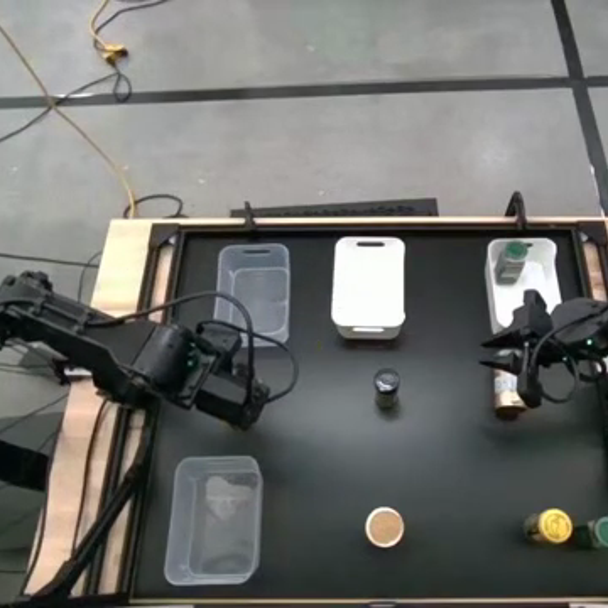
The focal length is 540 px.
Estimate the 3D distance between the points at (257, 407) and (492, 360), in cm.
35.8
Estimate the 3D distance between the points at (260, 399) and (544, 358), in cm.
41.1
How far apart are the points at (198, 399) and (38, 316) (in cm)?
20.5
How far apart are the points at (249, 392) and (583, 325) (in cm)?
42.3
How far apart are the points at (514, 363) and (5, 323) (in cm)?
67.1
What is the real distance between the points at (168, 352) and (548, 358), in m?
0.516
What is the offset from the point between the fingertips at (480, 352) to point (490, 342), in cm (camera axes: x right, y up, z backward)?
1.6, 1.6, 0.0
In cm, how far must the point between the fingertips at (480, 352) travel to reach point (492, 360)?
3.6
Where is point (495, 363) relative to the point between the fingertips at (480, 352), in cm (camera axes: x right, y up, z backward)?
1.5, -1.4, 4.2
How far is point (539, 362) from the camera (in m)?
0.792
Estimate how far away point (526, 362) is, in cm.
79.4
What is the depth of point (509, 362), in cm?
79.4
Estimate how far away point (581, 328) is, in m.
0.676
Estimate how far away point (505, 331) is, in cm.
84.0
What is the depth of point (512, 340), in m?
0.854
